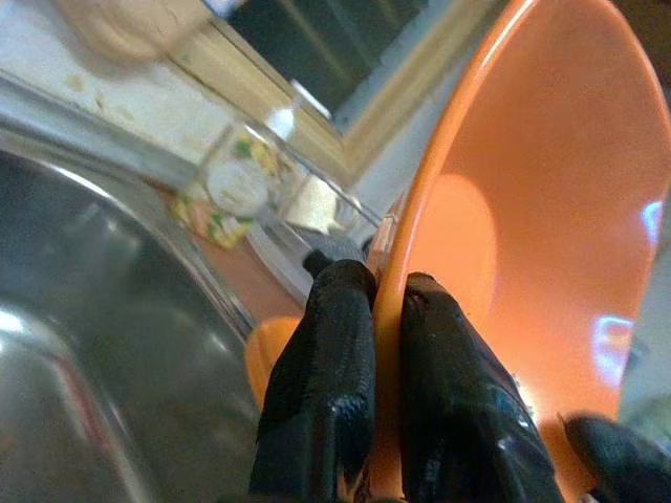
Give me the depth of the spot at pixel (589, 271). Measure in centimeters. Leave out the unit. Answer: 19.6
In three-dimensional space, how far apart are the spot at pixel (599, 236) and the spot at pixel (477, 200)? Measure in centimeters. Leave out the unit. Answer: 7.3
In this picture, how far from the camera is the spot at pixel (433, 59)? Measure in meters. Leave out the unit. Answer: 0.747
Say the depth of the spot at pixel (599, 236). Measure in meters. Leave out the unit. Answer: 0.190
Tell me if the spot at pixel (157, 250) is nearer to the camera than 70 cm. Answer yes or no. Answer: Yes.
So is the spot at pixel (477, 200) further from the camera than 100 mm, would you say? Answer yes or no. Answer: Yes.
